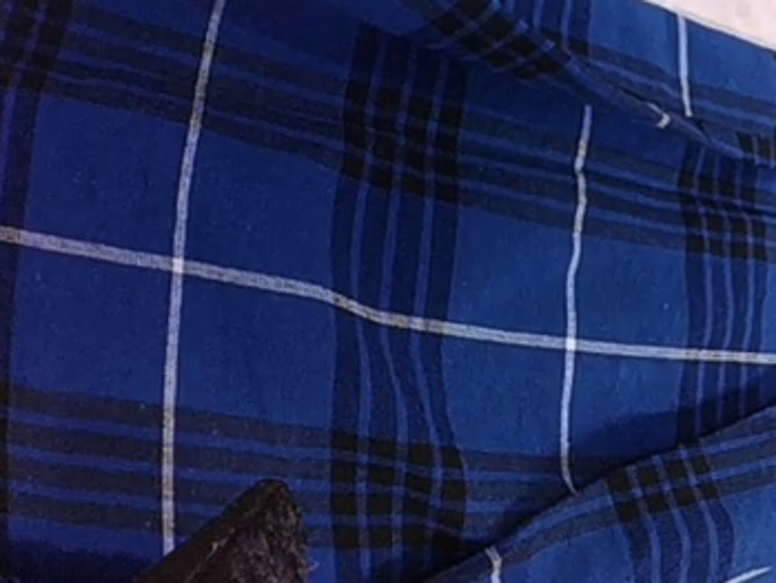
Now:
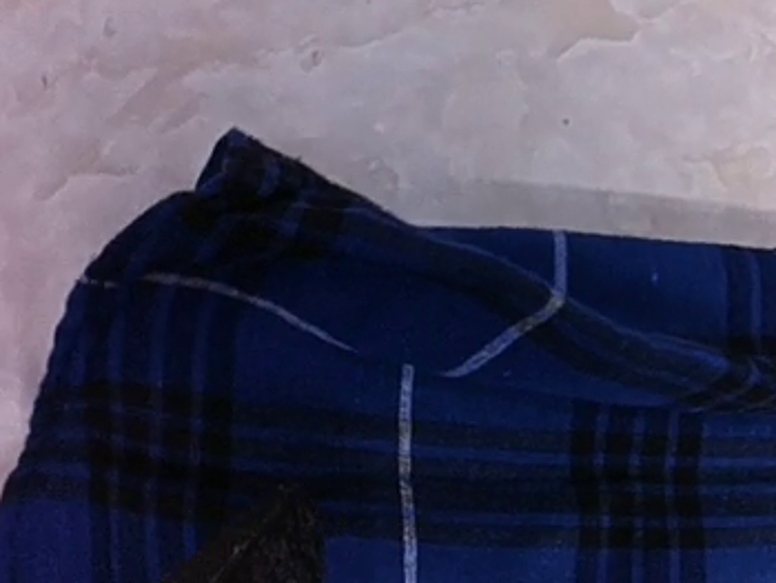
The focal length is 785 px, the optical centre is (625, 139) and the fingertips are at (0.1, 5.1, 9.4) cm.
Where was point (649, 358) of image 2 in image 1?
out of view
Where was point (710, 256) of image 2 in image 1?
out of view
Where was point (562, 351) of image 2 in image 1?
out of view
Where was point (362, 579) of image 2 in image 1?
[147, 146]
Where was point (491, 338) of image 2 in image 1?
out of view
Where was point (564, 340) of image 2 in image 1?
out of view
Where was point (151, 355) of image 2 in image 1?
out of view
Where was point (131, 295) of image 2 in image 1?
out of view
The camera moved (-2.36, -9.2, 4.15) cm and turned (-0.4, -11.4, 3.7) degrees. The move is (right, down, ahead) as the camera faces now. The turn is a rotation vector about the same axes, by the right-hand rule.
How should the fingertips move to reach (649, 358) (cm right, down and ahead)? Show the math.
In image 1: out of view, so can't triangulate
Depth by eye: about 16.2 cm
Right of the camera: about 0.5 cm
Down from the camera: about 4.7 cm
Offset = (right, down, depth) - fingertips = (0.5, 4.7, 16.2) - (0.1, 5.1, 9.4) = (0.4, -0.4, 6.8) cm
Would the fingertips close on that exact spot? no
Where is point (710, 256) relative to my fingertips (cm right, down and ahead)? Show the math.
In image 1: out of view, so can't triangulate
Depth by eye: about 20.3 cm
Right of the camera = (x - centre x) * depth / focal length = (710 - 625) * 20.3 / 785 = 2.2 cm
Down from the camera = (y - centre y) * depth / focal length = (256 - 139) * 20.3 / 785 = 3.0 cm
Offset = (right, down, depth) - fingertips = (2.2, 3.0, 20.3) - (0.1, 5.1, 9.4) = (2.1, -2.1, 10.9) cm
Would the fingertips close on that exact spot? no
